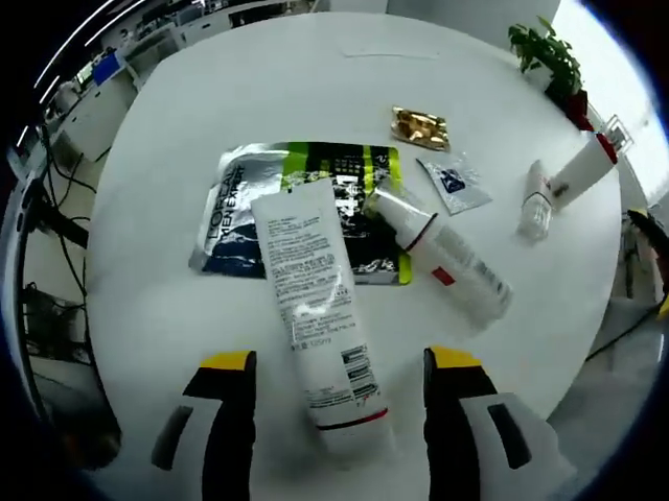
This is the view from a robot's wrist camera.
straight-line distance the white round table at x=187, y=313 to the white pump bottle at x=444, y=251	180 millimetres
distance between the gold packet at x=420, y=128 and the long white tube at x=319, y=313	205 millimetres
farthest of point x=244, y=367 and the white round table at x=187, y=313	The white round table at x=187, y=313
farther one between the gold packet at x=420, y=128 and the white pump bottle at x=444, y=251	The gold packet
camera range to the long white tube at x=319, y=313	111 millimetres
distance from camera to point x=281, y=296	116 millimetres
